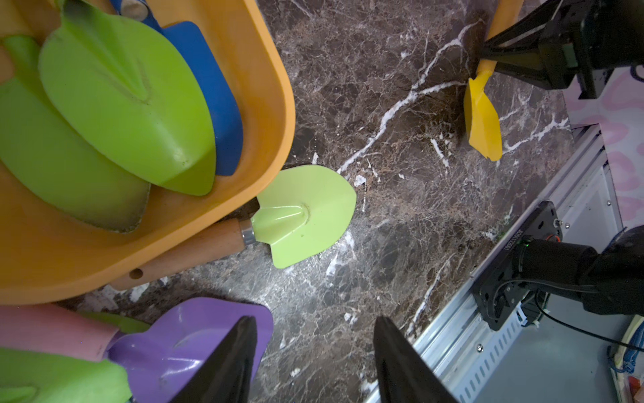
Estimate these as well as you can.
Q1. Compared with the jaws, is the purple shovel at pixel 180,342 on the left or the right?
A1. left

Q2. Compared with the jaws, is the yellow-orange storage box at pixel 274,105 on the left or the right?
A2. left

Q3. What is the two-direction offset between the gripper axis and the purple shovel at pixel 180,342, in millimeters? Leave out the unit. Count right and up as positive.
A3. (-85, -52)

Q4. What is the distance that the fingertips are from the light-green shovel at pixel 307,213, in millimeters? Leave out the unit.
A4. 100

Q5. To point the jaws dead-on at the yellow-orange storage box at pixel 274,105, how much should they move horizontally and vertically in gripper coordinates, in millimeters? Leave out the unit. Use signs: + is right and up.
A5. (-24, 75)

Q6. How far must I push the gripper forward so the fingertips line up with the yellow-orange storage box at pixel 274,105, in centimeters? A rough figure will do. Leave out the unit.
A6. 8

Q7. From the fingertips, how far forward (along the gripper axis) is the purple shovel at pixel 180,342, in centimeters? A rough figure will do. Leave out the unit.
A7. 3

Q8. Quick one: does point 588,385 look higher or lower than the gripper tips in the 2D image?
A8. lower

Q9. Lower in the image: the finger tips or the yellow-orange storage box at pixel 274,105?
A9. the finger tips

